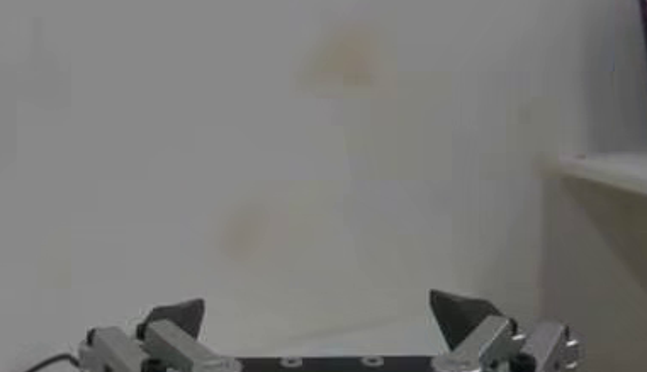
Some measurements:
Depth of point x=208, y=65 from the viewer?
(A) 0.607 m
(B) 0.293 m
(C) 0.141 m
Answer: (A)
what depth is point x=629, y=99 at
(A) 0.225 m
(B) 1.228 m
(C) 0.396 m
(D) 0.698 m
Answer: (D)
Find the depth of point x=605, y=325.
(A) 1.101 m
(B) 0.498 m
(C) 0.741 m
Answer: (C)
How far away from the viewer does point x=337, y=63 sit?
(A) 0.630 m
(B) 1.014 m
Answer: (A)
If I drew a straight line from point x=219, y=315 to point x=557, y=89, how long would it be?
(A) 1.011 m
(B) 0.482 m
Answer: (B)
